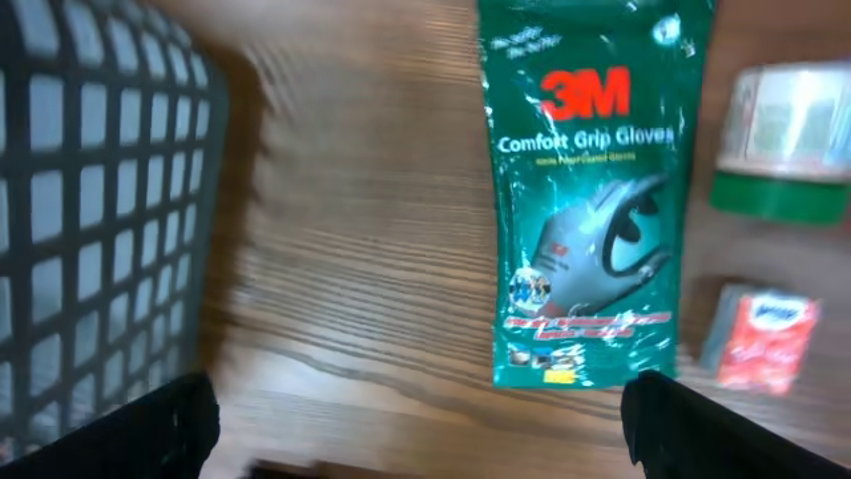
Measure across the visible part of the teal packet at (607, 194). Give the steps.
Physical size ≈ 12.8 cm
Endpoints: (495, 194), (686, 194)
Size in the image = 686 − 495 = 191 px
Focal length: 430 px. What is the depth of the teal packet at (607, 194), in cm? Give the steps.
Depth = focal length × physical size / size in the image = 430 × 12.8 / 191 = 28.8 cm
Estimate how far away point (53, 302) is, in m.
0.182
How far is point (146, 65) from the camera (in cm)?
20.8
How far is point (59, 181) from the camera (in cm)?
16.9
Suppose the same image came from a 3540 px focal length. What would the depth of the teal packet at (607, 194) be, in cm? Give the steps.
Depth = focal length × physical size / size in the image = 3540 × 12.8 / 191 = 237.2 cm
